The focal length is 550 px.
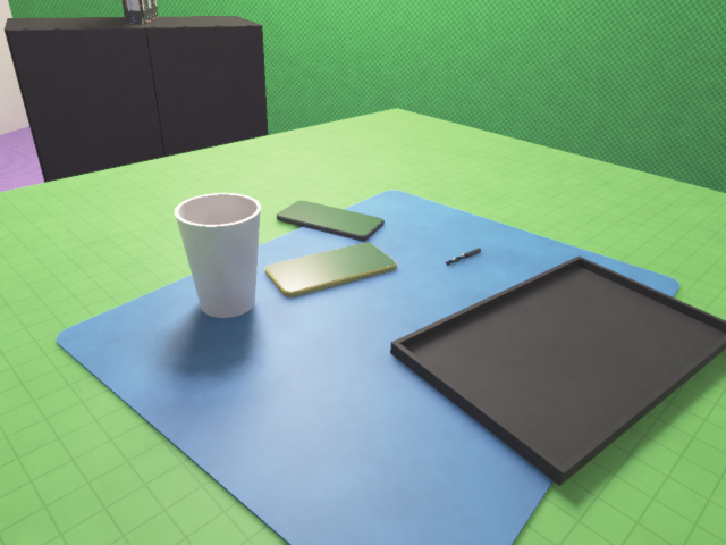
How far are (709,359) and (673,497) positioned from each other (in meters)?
0.187

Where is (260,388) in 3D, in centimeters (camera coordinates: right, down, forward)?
(-8.9, 10.1, 48.1)

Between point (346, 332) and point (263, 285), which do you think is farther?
point (263, 285)

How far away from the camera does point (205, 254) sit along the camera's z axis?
52.7 cm

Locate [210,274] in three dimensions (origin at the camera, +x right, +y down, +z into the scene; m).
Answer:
(-0.149, 0.002, 0.540)

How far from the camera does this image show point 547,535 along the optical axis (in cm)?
36.9

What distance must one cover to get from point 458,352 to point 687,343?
0.772 ft

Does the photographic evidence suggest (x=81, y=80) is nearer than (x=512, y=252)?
No

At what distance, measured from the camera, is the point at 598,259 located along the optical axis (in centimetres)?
71.4

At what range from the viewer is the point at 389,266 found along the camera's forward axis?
2.177 ft

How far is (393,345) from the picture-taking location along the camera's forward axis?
1.713 feet

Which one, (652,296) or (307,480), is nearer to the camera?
(307,480)

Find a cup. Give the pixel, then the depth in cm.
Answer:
(221, 250), 52.4 cm

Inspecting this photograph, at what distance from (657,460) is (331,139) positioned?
89.0cm

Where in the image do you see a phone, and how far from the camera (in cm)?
[329,269], 65.1 cm

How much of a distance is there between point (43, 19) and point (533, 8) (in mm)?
2019

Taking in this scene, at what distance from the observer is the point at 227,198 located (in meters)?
0.578

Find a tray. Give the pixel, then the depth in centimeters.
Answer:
(564, 360), 52.4 centimeters

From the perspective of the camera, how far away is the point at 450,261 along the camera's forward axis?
68.5 centimetres

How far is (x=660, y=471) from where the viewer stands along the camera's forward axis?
419 millimetres
